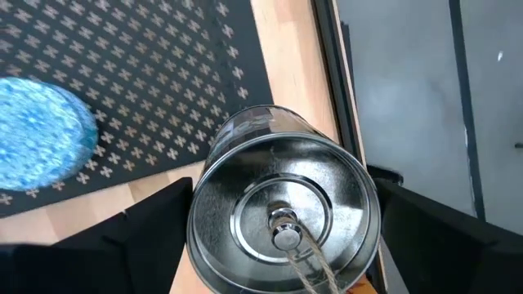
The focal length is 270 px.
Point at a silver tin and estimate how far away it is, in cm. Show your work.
Position in the image: (276, 167)
Edges: (194, 199), (377, 199)
Size in the image = 377 - 194 = 183 px
Real size: about 6.8 cm
Depth = focal length * real size / size in the image = 270 * 6.8 / 183 = 10.0 cm
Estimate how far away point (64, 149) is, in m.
0.15
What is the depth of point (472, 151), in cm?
154.2
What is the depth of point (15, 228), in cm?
29.9
